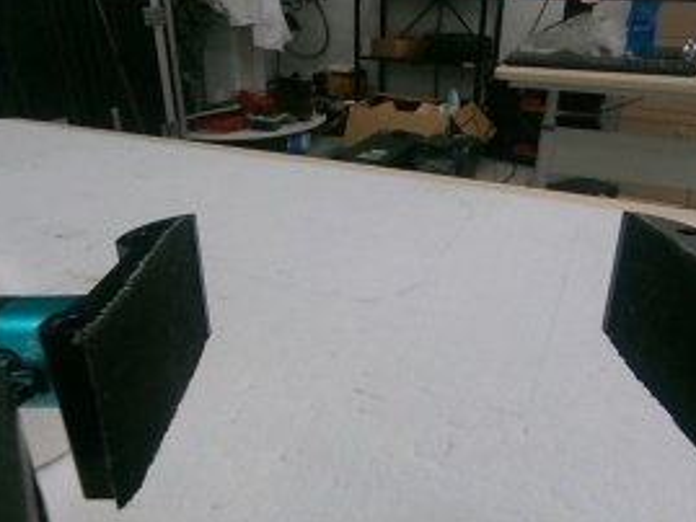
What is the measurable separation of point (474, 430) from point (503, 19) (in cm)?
320.5

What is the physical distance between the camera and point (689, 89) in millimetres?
1168

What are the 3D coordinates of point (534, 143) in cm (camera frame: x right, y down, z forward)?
(90.4, -56.9, 271.5)

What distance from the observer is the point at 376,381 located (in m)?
0.23

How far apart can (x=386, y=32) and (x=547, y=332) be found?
3.42m

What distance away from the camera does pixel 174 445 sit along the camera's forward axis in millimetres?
197

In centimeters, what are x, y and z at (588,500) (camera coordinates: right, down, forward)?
(7.6, 7.6, 17.3)

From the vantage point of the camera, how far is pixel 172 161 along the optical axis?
51.7cm

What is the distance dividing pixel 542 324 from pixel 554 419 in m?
0.07

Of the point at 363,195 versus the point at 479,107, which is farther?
the point at 479,107

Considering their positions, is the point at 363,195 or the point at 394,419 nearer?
the point at 394,419

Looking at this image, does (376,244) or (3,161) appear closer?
(376,244)

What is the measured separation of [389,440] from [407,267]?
0.14 meters

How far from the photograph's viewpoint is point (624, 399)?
216 mm

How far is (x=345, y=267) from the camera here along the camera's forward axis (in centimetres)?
32.2

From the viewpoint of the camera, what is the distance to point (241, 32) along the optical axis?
9.978ft

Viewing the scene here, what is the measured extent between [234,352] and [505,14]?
318.3 cm

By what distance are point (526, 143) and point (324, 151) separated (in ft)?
3.59

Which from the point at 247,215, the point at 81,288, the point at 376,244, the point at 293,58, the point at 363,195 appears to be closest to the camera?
the point at 81,288

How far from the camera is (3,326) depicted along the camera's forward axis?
0.266 ft

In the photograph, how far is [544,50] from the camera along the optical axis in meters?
1.51

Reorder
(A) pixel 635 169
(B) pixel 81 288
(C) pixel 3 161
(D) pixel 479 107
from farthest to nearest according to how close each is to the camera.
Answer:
1. (D) pixel 479 107
2. (A) pixel 635 169
3. (C) pixel 3 161
4. (B) pixel 81 288

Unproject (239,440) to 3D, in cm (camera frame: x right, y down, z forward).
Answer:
(-3.9, 6.4, 19.9)
